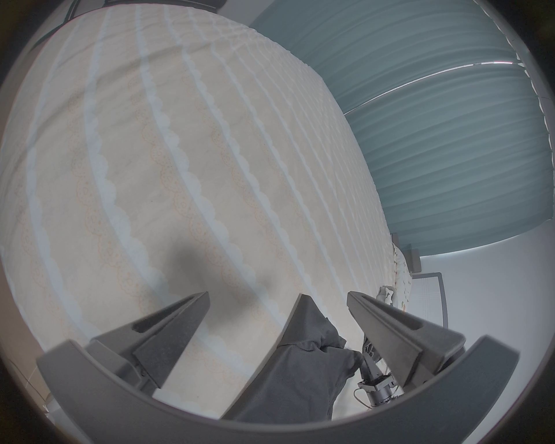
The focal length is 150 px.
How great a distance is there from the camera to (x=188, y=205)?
133mm

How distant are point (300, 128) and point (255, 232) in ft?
0.952

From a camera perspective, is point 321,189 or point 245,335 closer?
point 245,335

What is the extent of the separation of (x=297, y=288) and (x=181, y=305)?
177 mm

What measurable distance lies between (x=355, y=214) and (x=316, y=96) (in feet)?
1.775

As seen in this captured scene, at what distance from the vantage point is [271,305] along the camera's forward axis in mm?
176

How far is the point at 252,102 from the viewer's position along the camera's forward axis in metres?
0.225

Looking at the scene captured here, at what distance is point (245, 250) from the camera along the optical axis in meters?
0.168

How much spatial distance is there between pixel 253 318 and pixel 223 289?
0.177 ft

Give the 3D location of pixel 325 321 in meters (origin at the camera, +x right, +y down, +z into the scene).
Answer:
(0.079, 0.160, 0.209)

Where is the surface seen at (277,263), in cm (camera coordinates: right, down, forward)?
(0.0, 5.5, 19.7)

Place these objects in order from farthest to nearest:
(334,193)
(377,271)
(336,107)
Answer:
(336,107) > (377,271) > (334,193)

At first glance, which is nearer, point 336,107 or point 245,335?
point 245,335

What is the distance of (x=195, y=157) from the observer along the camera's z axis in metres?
0.144

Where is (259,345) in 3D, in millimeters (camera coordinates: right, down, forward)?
(-21, 150, 149)

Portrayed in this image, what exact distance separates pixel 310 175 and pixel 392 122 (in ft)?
4.394

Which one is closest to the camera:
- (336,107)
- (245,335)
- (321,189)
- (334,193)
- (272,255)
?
(245,335)

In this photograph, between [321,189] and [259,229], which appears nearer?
[259,229]

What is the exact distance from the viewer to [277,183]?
0.748ft

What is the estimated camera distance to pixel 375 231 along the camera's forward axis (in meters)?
0.659

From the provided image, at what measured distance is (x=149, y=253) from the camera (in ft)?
0.331

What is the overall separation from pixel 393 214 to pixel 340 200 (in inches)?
54.28

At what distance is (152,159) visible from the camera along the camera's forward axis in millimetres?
112
